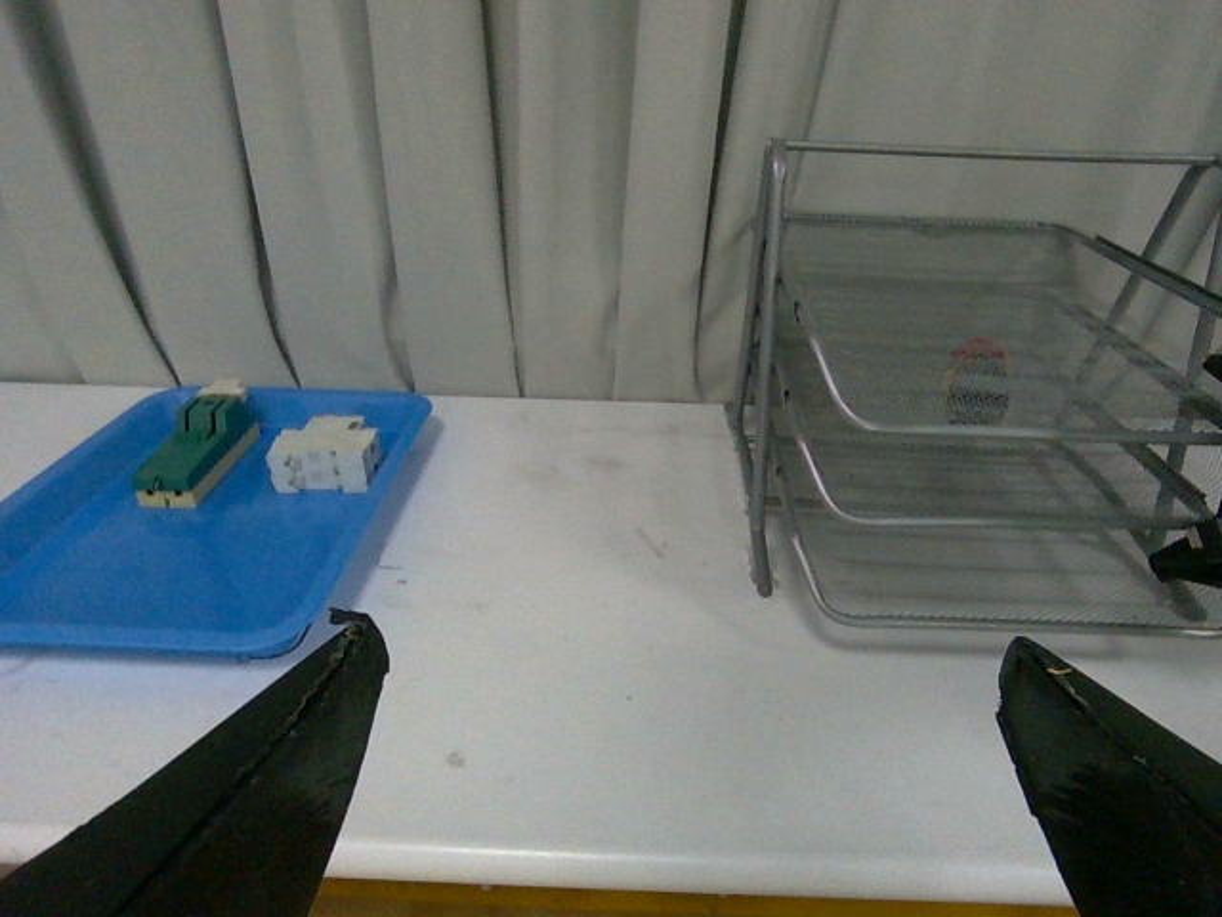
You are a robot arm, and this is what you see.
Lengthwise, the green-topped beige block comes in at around 12.0 centimeters.
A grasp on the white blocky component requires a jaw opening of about 8.4 centimeters.
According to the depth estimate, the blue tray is 54.8 centimeters from the camera.
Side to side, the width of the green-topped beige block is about 5.6 centimeters.
